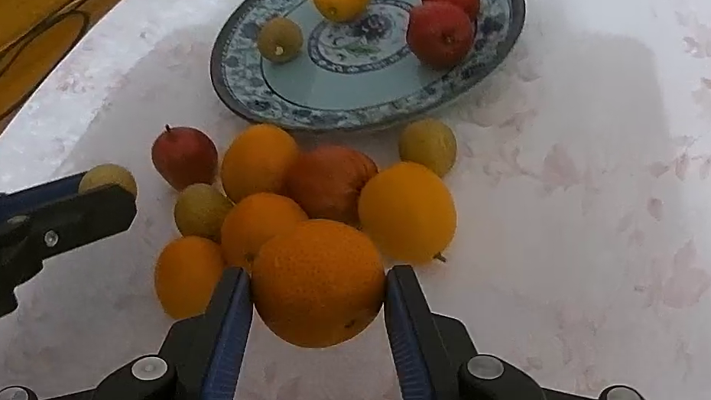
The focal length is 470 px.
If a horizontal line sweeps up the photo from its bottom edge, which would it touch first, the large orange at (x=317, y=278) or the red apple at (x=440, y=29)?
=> the large orange
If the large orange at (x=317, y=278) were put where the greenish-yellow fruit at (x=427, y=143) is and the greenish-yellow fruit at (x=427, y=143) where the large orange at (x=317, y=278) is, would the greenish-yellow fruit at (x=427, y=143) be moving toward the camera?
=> yes
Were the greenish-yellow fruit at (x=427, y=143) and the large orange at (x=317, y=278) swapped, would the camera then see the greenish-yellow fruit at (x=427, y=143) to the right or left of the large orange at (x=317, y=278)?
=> left
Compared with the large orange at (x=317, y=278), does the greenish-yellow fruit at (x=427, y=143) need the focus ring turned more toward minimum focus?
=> no
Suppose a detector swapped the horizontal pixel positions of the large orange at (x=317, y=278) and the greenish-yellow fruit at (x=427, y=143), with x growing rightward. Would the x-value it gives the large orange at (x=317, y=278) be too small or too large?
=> too large
